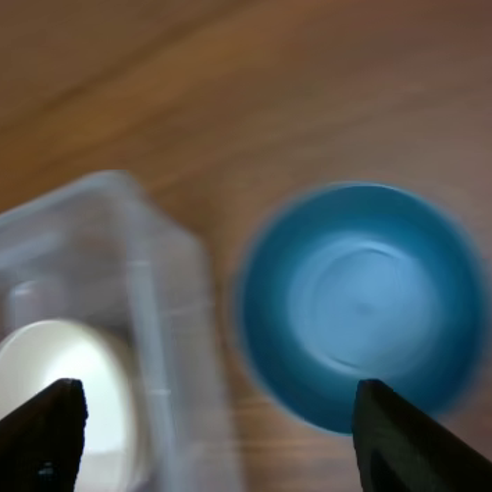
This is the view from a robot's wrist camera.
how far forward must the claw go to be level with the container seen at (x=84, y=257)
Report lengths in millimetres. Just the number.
321
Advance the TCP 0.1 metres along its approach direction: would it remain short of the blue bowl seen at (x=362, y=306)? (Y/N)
Y
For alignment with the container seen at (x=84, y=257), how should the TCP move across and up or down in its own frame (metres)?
0.127 left and 0.127 down
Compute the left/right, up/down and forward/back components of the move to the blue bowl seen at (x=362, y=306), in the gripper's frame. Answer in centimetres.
11.5 right, 12.1 down and 22.6 forward
